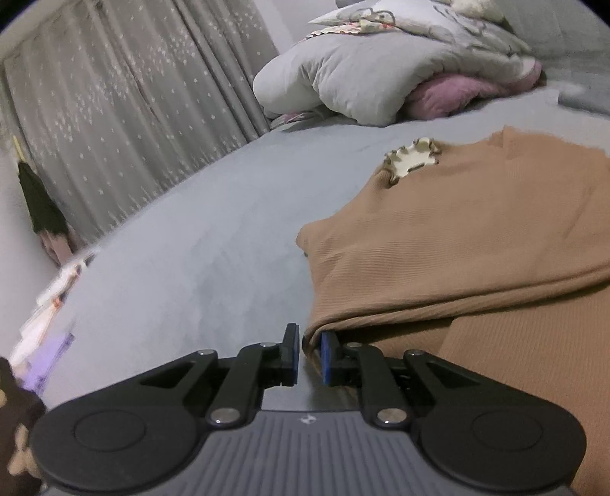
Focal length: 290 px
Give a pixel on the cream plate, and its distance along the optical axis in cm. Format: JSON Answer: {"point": null, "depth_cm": null}
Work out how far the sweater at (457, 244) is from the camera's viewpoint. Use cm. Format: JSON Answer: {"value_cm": 16.5}
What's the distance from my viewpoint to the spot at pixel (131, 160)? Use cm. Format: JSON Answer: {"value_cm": 178.4}
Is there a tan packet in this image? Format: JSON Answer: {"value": false}
